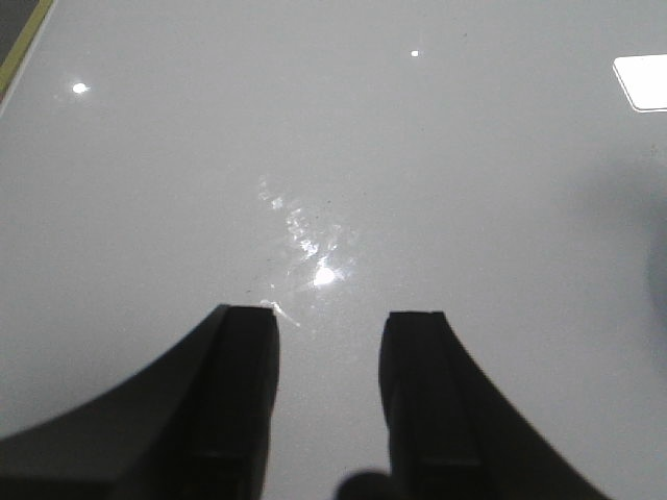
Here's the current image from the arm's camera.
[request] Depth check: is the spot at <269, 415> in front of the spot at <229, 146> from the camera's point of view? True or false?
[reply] true
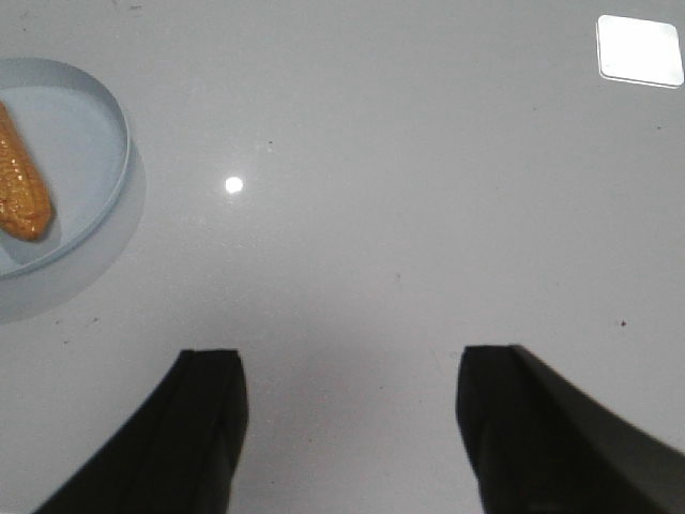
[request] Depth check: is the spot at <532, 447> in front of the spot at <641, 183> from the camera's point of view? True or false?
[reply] true
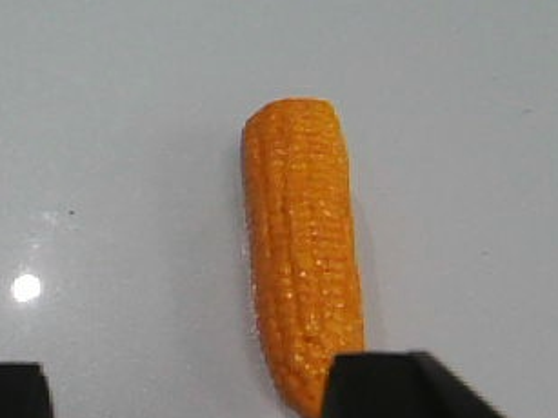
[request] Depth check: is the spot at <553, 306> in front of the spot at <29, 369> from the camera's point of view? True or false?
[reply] false
